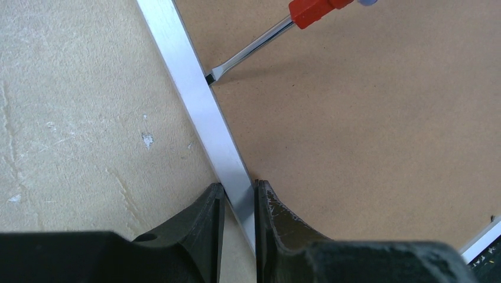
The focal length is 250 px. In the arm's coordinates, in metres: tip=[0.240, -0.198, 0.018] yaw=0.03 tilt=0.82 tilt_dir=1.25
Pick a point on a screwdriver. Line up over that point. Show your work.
Screwdriver: at (306, 15)
Going straight down, the gripper lands at: (240, 186)
Error right in the image ~ 0.007 m
Error up in the image ~ 0.077 m
Image right, in the arm's axes = (cos(yaw), sin(yaw)) = (cos(0.03), sin(0.03)) = (1.000, 0.030)
Image up, in the arm's axes = (-sin(yaw), cos(yaw)) = (-0.030, 1.000)
Move = error right * image right + error up * image up = 0.007 * (1.000, 0.030) + 0.077 * (-0.030, 1.000) = (0.005, 0.077) m
Goal = tip + move = (0.240, -0.198) + (0.005, 0.077) = (0.245, -0.121) m
Length of the move = sqrt(0.005**2 + 0.077**2) = 0.077 m
Lined up to begin with (within 0.02 m)? 0.077 >= 0.02, so no
